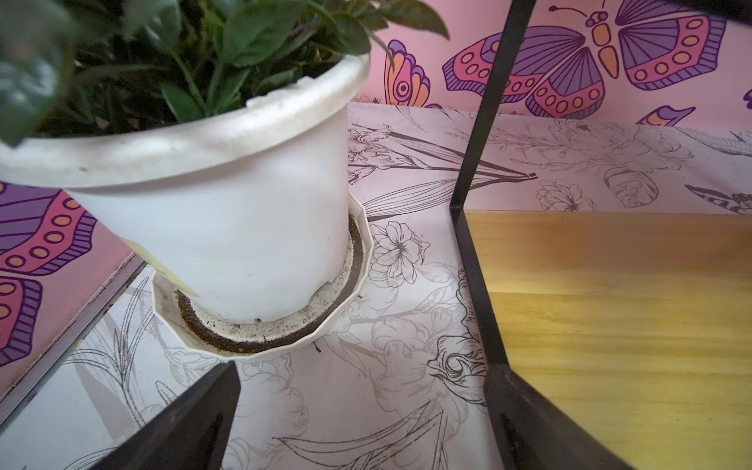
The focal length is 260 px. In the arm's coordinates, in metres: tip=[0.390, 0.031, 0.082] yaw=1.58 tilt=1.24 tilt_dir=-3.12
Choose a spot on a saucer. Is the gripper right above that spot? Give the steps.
Saucer: at (261, 349)
Spot straight below the gripper: (366, 424)
Gap right in the picture ≈ -0.067 m
Gap up in the picture ≈ 0.038 m
Picture right, in the arm's axes = (cos(yaw), sin(yaw)) = (cos(1.58), sin(1.58)) = (-0.009, 1.000)
Picture up, in the arm's axes = (-sin(yaw), cos(yaw)) = (-1.000, -0.009)
Move = gap right × picture right + gap up × picture up = -0.067 × (-0.009, 1.000) + 0.038 × (-1.000, -0.009) = (-0.037, -0.067) m
Goal = tip + move = (0.390, 0.031) + (-0.037, -0.067) = (0.353, -0.036) m
Distance to move = √((-0.037)² + (-0.067)²) = 0.077 m
Lined up (within 0.02 m)? 0.077 ≥ 0.02, so no
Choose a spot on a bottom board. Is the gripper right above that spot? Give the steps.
Bottom board: at (610, 326)
Spot straight below the gripper: (366, 424)
Gap right in the picture ≈ 0.157 m
Gap up in the picture ≈ 0.047 m
Picture right, in the arm's axes = (cos(yaw), sin(yaw)) = (cos(1.58), sin(1.58)) = (-0.009, 1.000)
Picture up, in the arm's axes = (-sin(yaw), cos(yaw)) = (-1.000, -0.009)
Move = gap right × picture right + gap up × picture up = 0.157 × (-0.009, 1.000) + 0.047 × (-1.000, -0.009) = (-0.048, 0.157) m
Goal = tip + move = (0.390, 0.031) + (-0.048, 0.157) = (0.342, 0.188) m
Distance to move = √((-0.048)² + 0.157²) = 0.164 m
Lined up (within 0.02 m)? 0.164 ≥ 0.02, so no
